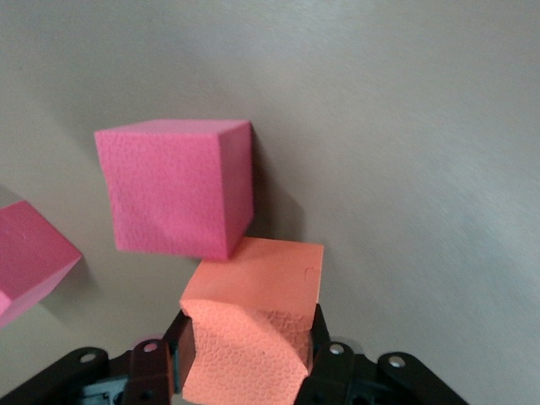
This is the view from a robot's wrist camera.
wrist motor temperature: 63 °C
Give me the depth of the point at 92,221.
23.9 cm
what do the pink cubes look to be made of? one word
Foam
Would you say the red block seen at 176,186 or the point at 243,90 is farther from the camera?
the point at 243,90
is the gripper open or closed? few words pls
Partly open, around a block
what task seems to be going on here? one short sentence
The robot seems to be picking up or moving an orange block near some pink ones.
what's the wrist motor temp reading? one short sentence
The wrist motor temperature is 63 °C.
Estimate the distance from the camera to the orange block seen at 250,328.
14.0 cm
